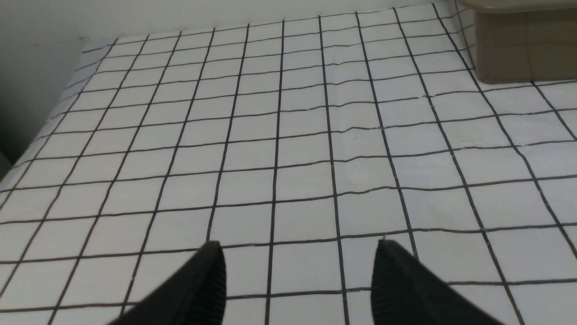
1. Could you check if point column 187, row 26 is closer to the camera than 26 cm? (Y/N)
N
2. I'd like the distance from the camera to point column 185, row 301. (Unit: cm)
8.2
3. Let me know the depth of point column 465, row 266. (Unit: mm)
257
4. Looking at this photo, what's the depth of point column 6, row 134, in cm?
72.1
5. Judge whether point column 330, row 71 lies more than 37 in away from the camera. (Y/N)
N
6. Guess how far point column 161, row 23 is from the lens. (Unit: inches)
22.3
